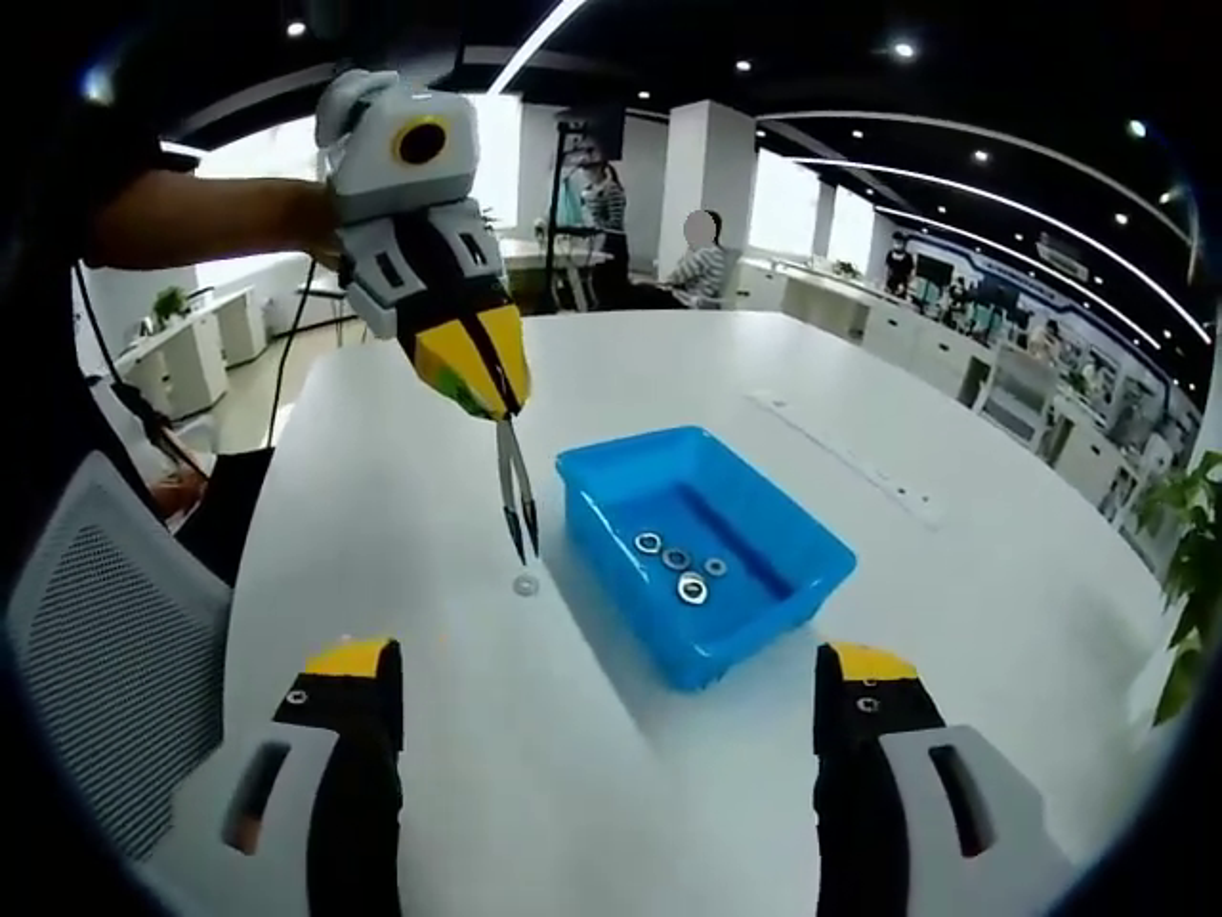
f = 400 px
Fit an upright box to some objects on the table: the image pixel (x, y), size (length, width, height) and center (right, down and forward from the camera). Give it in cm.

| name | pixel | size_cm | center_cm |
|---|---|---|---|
| blue plastic tray | [686, 486] | [17.3, 12.8, 5.2] | [5.3, 5.0, 24.4] |

